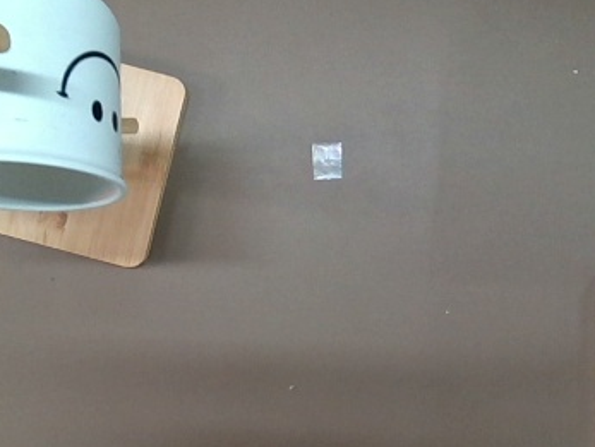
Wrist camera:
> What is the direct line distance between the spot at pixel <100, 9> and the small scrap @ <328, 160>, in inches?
Approximately 11.1 inches
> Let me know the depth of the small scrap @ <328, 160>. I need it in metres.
Approximately 0.561 metres
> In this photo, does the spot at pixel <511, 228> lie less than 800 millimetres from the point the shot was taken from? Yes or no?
Yes
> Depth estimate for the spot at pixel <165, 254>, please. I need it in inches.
Approximately 22.0 inches
